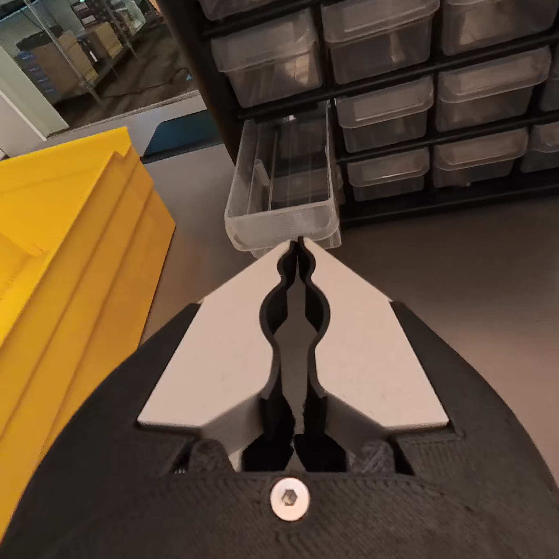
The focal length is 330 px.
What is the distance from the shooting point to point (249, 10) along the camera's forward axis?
0.521 ft

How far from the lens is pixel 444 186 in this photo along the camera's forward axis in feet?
0.78

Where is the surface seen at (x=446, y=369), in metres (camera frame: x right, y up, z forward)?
(0.039, -0.021, 0.073)

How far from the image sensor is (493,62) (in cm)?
16.7

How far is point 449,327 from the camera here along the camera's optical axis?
0.653 feet

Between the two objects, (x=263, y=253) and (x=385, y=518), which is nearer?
(x=385, y=518)

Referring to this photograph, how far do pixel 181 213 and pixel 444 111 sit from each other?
0.27m

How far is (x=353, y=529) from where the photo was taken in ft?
0.15

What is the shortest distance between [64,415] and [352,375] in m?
0.19

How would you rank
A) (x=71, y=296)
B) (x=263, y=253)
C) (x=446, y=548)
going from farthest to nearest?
(x=71, y=296) > (x=263, y=253) > (x=446, y=548)

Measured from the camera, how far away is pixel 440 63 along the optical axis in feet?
0.56

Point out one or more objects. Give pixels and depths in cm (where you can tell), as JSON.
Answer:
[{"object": "black cabinet", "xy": [501, 193], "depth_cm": 22.4}, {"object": "yellow bin", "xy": [15, 303]}]

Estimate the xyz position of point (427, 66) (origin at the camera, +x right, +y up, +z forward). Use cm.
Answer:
(8.2, 11.7, 17.2)

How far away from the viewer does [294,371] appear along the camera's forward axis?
0.22 m

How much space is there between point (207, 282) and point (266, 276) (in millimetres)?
189

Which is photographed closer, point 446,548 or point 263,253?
point 446,548

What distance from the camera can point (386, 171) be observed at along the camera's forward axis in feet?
0.72

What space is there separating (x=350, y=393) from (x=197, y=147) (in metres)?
0.45
